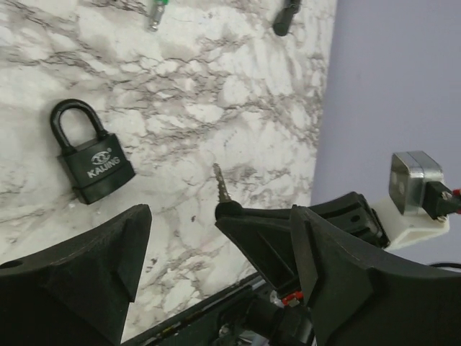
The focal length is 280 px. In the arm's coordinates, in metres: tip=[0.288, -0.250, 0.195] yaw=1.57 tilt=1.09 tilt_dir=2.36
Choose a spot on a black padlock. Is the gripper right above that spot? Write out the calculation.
Black padlock: pixel (96, 166)
Going straight down, the gripper lands at: (77, 177)
Error right in the picture ≈ 0.016 m
Error up in the picture ≈ 0.008 m
Picture right, in the arm's axes = (cos(yaw), sin(yaw)) = (cos(1.57), sin(1.57)) = (0.001, 1.000)
Picture up, in the arm's axes = (-sin(yaw), cos(yaw)) = (-1.000, 0.001)
Move = error right · picture right + error up · picture up = 0.016 · (0.001, 1.000) + 0.008 · (-1.000, 0.001) = (-0.008, 0.016) m
Goal = tip + move = (0.288, -0.250) + (-0.008, 0.016) = (0.280, -0.234) m
Length of the move = √((-0.008)² + 0.016²) = 0.018 m
Lined up (within 0.02 m)? 0.018 < 0.02, so yes
